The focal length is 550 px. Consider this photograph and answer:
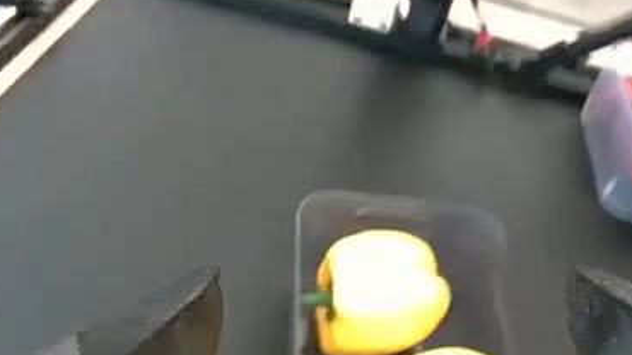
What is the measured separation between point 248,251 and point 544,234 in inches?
10.31

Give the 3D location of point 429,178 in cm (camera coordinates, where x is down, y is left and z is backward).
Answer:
(0.1, -10.5, -50.4)

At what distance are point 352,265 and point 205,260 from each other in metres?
0.127

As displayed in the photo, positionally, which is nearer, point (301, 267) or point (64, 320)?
point (64, 320)

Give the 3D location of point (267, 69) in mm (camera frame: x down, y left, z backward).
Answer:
(-111, 49, -577)

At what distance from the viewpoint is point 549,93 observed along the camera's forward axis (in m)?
0.642

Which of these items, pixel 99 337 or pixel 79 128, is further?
pixel 79 128

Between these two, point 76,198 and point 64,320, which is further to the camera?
point 76,198

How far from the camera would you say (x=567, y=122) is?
612 mm

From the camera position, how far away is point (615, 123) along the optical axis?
540 mm

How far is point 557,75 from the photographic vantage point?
2.109 ft

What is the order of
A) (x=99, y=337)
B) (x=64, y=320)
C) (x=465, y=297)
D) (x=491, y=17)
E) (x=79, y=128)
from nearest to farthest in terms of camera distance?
(x=99, y=337) < (x=64, y=320) < (x=465, y=297) < (x=79, y=128) < (x=491, y=17)

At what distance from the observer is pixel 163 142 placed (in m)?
0.478

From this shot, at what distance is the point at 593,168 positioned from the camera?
561 millimetres

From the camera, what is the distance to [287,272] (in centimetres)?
40.9

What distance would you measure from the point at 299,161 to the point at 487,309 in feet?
0.661

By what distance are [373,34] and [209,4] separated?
0.623ft

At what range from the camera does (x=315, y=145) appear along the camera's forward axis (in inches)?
20.07

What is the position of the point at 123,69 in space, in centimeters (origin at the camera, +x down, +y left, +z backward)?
(-10.2, 18.1, -53.7)

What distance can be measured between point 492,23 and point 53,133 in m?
0.527

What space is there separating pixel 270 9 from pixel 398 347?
45.1cm

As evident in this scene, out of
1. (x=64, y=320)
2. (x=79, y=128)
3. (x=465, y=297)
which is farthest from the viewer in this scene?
(x=79, y=128)

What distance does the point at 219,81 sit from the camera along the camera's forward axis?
55.0cm
